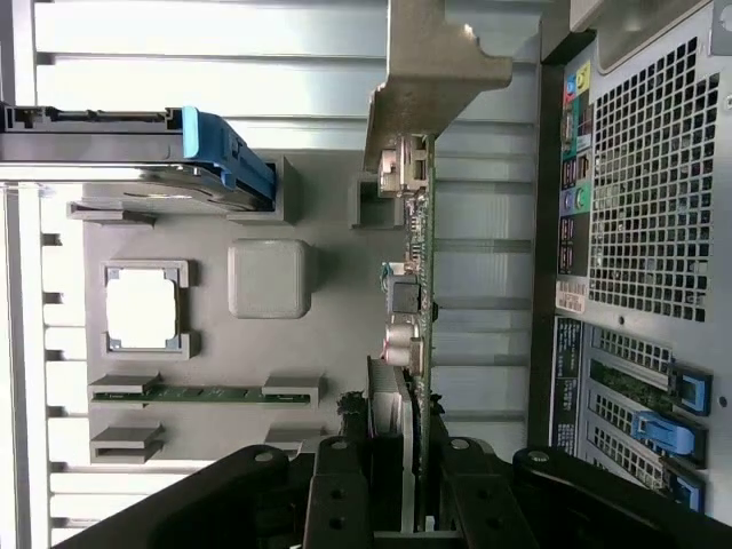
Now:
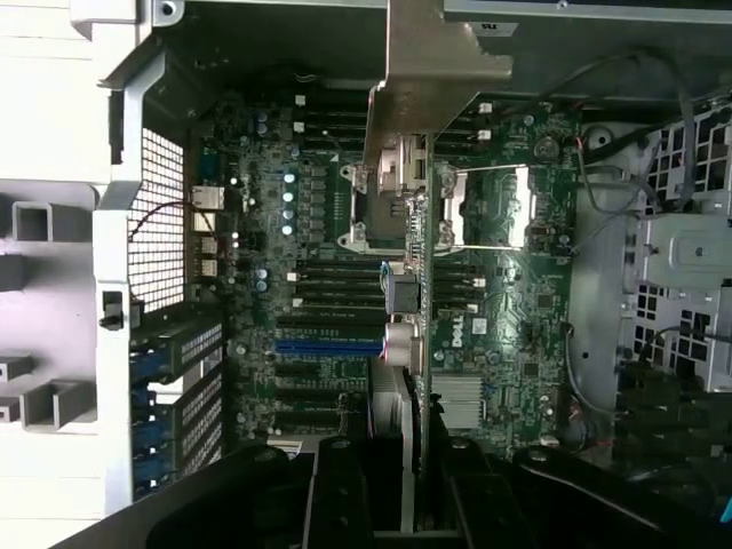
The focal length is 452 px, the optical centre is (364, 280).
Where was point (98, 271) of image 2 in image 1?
out of view
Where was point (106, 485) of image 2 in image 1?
out of view
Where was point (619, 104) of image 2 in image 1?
out of view
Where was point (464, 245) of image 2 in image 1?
out of view
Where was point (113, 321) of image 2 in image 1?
out of view
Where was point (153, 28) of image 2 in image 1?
out of view
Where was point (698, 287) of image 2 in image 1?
out of view
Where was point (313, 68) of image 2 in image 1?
out of view
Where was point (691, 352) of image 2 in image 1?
out of view
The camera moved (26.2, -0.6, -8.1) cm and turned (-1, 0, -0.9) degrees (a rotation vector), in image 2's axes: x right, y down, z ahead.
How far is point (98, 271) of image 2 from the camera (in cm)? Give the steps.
Same point in image 1: out of view, so can't triangulate
Depth by eye ≈ 21.9 cm
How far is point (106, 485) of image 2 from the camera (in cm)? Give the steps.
Same point in image 1: out of view, so can't triangulate
Depth by eye ≈ 23.0 cm
